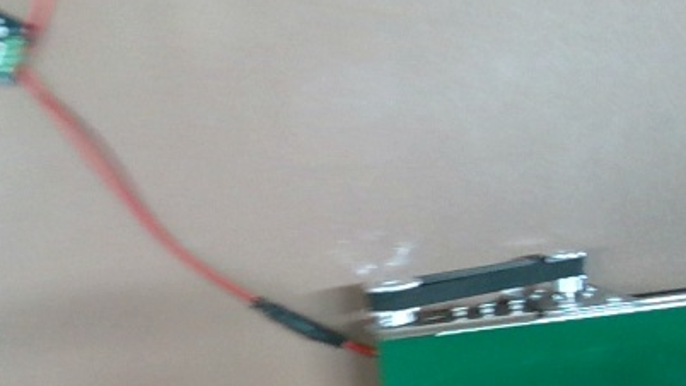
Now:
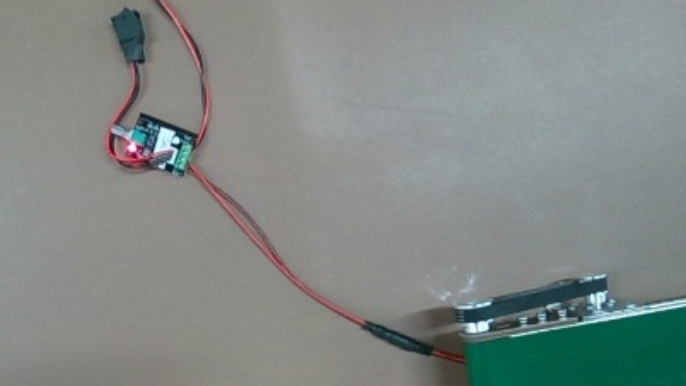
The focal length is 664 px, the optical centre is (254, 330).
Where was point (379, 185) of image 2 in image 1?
[283, 110]
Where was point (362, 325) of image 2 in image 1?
[252, 302]
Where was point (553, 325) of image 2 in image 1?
[500, 321]
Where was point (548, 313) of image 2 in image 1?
[498, 303]
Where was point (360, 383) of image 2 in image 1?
[248, 379]
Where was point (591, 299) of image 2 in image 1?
[561, 286]
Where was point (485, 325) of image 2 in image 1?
[407, 315]
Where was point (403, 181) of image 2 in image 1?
[316, 107]
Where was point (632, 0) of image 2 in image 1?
out of view
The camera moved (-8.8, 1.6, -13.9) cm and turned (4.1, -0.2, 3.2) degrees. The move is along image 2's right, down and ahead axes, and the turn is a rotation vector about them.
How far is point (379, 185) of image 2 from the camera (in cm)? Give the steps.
Match in image 1: (283, 110)
Lens distortion: small
Corrected for the turn = (283, 110) rotated by (-4.1, 0.2, -3.2) degrees = (274, 160)
Disparity in x = 274 − 379 = -105 px
Pixels from centre = 274 − 254 = 20 px
Depth = (focal length × move right − pixels from centre × move ahead) / disparity = (664 × (-8.8) − 20 × (-13.9)) / (-105) = (-5843.2 − (-278)) / (-105) = -5565.2 / (-105) = 53.0 cm
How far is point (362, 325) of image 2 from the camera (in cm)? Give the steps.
Match in image 1: (252, 302)
Lens distortion: small
Corrected for the turn = (252, 302) rotated by (-4.1, 0.2, -3.2) degrees = (254, 350)
Disparity in x = 254 − 362 = -108 px
Pixels from centre = 254 − 254 = 0 px
Depth = (focal length × move right − pixels from centre × move ahead) / disparity = (664 × (-8.8) − 0 × (-13.9)) / (-108) = (-5843.2 − 0) / (-108) = -5843.2 / (-108) = 54.1 cm
